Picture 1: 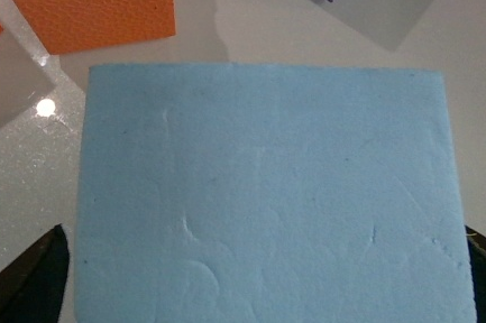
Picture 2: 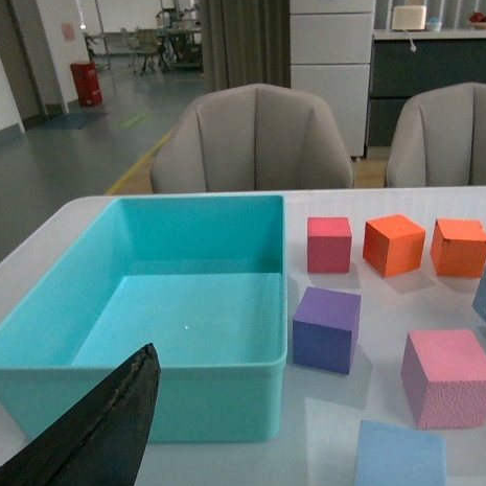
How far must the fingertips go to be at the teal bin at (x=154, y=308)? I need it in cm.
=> 44.7
